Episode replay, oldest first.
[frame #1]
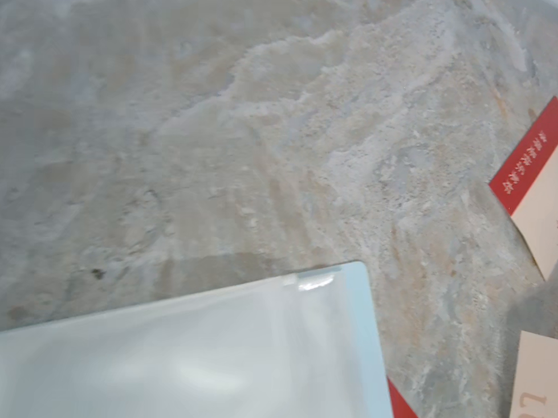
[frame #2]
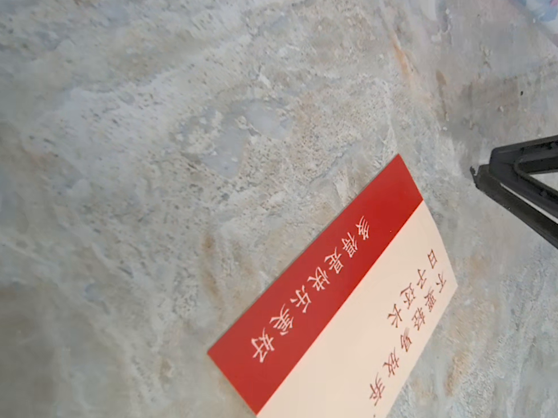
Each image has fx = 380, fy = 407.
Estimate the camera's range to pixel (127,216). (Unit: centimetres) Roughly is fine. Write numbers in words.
thirteen centimetres

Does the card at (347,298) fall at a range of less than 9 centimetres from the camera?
no

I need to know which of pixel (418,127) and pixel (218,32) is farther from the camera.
pixel (418,127)

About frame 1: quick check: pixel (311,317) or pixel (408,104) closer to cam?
pixel (311,317)

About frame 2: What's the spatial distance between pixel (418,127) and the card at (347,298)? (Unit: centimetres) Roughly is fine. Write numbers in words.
twelve centimetres

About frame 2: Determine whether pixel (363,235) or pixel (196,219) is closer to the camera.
pixel (196,219)

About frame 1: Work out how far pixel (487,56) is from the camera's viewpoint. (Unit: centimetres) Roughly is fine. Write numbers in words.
thirty centimetres

